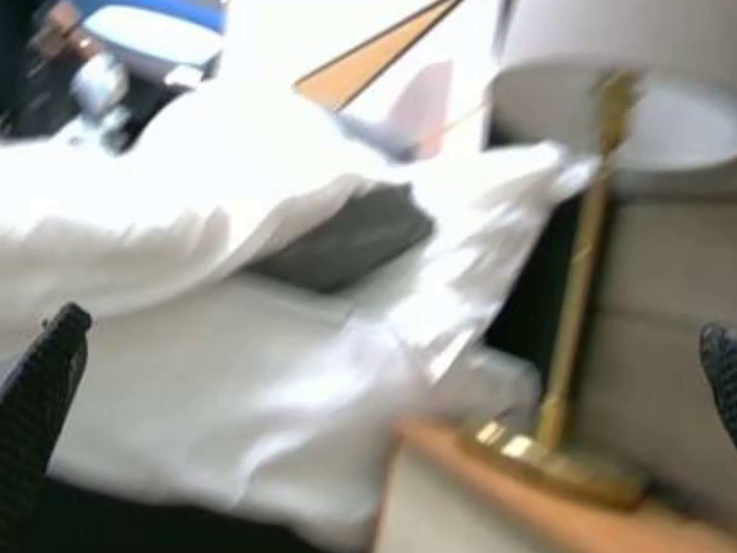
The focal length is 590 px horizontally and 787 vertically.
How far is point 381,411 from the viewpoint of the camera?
76.5 cm

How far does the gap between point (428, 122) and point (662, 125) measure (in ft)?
2.027

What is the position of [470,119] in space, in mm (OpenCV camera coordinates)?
(198, -229, 1177)

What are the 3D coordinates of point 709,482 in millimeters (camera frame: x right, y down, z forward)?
(414, 188, 711)

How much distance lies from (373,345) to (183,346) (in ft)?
0.807

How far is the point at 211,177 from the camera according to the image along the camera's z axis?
693 mm

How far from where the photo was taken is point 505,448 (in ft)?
2.156

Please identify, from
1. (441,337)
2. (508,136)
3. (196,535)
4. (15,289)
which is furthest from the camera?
(508,136)

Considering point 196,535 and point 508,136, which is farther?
point 508,136

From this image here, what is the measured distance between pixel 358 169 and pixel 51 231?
16.12 inches

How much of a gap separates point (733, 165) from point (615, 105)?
7.04 inches

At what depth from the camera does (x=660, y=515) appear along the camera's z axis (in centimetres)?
69.5

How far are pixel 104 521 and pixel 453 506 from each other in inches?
15.01

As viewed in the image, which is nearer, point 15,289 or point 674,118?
point 15,289

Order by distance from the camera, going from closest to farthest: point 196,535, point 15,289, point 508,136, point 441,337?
point 15,289, point 196,535, point 441,337, point 508,136

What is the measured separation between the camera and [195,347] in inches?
26.57

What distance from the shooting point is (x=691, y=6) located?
1.873 ft

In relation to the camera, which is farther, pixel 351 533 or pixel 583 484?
pixel 351 533

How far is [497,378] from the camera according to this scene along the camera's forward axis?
2.867 ft

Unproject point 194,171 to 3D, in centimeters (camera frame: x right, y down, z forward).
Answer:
(-20.6, -9.2, 69.2)

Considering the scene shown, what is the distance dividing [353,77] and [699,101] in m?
1.171

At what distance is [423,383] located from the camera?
786 mm

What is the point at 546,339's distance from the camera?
955 millimetres
